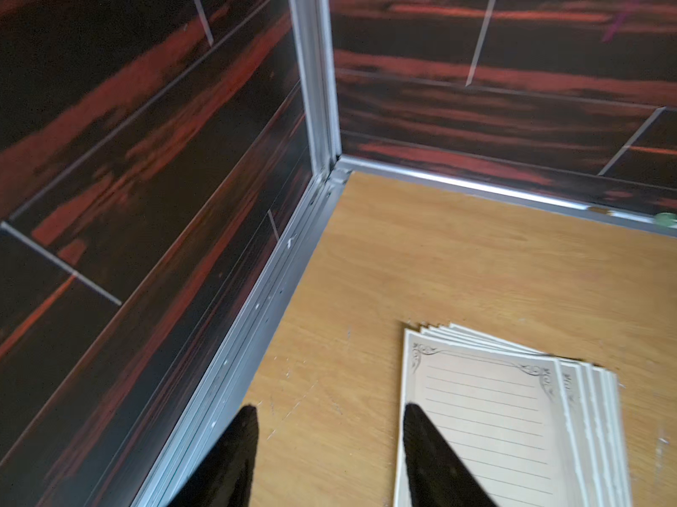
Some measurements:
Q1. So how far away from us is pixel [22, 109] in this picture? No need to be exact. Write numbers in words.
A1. Sixteen centimetres.

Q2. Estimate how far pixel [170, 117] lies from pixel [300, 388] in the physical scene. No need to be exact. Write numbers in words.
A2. Thirty-one centimetres.

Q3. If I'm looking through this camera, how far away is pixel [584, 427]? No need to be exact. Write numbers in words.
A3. Thirty-two centimetres.

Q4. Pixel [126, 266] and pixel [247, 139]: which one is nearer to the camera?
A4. Pixel [126, 266].

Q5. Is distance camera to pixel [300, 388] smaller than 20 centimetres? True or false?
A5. False.

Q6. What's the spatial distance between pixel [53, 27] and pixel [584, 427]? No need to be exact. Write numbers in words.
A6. Fifty-six centimetres.

